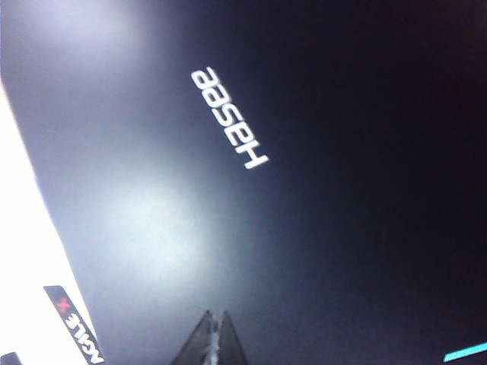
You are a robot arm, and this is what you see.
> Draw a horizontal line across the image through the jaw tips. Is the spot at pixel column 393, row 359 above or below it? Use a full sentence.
In the image, the spot at pixel column 393, row 359 is below the jaw tips.
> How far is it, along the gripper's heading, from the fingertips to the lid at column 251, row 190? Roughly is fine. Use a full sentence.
In the pointing direction, the distance still to close between the jaws and the lid at column 251, row 190 is 12 cm.
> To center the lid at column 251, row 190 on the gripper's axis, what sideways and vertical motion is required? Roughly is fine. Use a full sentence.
The in-plane displacement from the gripper axis to the lid at column 251, row 190 amounts to 1 cm right and 3 cm down.
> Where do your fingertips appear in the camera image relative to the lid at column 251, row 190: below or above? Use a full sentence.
The fingertips appear below the lid at column 251, row 190 in the camera image.
